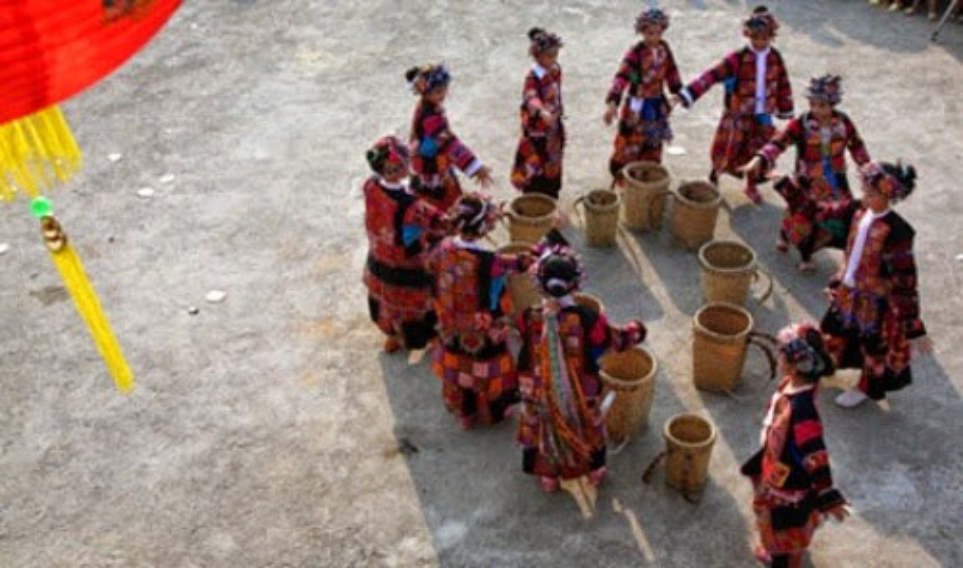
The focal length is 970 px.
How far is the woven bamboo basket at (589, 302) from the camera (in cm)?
603.9
